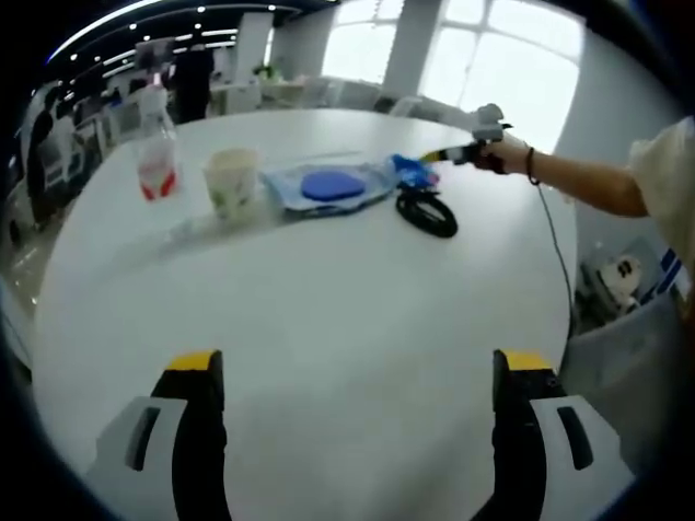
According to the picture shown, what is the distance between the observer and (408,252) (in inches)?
11.17

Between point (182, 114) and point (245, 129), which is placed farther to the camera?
point (182, 114)

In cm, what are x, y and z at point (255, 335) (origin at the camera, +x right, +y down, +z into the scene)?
(-7.6, 6.2, 17.5)

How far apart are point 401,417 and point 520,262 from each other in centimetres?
33.3

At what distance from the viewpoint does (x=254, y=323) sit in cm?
18.3

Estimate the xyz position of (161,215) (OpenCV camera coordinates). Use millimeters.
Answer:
(-272, -63, 254)

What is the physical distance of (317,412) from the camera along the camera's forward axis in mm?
140

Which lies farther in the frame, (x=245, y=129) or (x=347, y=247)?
(x=245, y=129)

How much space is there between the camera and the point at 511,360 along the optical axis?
80 millimetres

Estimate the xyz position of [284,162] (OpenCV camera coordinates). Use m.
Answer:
(-0.126, -0.191, 0.417)

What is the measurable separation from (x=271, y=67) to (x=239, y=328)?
343.8 centimetres

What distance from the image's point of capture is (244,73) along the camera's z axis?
133.86 inches

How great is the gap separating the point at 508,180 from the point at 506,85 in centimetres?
177.6

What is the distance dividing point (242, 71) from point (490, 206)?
549.3cm

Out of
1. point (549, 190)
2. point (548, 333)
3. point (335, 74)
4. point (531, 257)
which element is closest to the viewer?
point (548, 333)

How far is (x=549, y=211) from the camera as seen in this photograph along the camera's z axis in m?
0.62

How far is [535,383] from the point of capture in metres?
0.06

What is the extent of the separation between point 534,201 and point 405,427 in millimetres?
881

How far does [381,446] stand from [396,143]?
0.75 meters

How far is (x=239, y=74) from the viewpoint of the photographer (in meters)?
3.37

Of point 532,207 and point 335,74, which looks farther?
point 335,74

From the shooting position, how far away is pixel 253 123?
2.080 feet

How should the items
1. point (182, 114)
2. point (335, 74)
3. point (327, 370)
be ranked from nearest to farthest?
1. point (327, 370)
2. point (182, 114)
3. point (335, 74)
